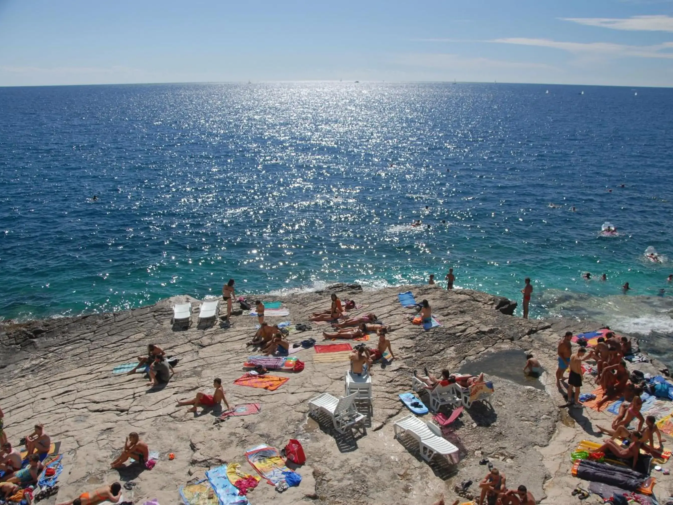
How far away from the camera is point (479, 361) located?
16817 mm

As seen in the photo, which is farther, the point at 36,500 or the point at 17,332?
the point at 17,332

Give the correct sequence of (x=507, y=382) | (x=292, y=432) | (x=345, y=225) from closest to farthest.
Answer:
1. (x=292, y=432)
2. (x=507, y=382)
3. (x=345, y=225)

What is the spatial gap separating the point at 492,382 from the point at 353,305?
787 centimetres

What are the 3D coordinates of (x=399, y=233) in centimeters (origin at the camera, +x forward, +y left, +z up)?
(3929, -505, 155)

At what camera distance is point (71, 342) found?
21.3 m

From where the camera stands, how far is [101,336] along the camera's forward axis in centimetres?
2131

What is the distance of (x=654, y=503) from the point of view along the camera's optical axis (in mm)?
10369

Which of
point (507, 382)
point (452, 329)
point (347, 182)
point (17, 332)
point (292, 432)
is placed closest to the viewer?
point (292, 432)

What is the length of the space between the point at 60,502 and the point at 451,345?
12534mm

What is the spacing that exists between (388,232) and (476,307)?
1893 cm

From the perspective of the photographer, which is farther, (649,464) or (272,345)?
(272,345)

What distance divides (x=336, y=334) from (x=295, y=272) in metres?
14.1

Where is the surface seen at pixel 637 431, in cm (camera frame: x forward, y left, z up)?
(1168, -731, -436)

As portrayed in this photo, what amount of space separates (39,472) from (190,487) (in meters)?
3.81

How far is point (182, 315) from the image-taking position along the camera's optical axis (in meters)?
21.2

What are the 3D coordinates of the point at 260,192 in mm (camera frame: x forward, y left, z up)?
(53170, 8226, 6504)

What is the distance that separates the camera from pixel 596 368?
16163 millimetres

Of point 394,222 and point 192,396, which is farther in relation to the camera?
point 394,222

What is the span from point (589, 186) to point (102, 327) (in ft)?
165

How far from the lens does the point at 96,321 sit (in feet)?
74.9

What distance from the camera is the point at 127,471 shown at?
11809 millimetres

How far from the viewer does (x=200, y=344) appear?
1928 cm
